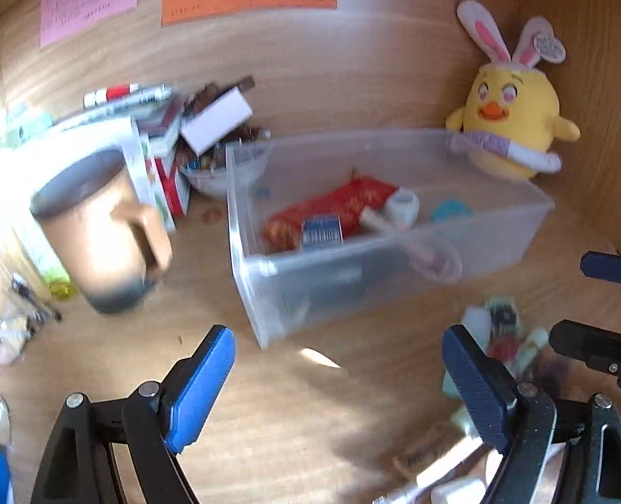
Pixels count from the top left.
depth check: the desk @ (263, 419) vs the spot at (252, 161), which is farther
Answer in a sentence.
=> Of the desk @ (263, 419) and the spot at (252, 161), the one sitting further away is the spot at (252, 161).
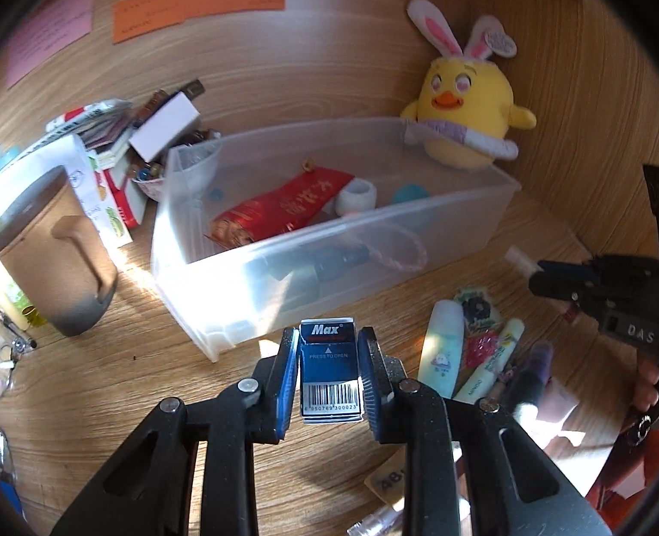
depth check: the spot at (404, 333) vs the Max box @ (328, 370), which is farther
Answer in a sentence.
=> Of the spot at (404, 333) and the Max box @ (328, 370), the one sitting further away is the spot at (404, 333).
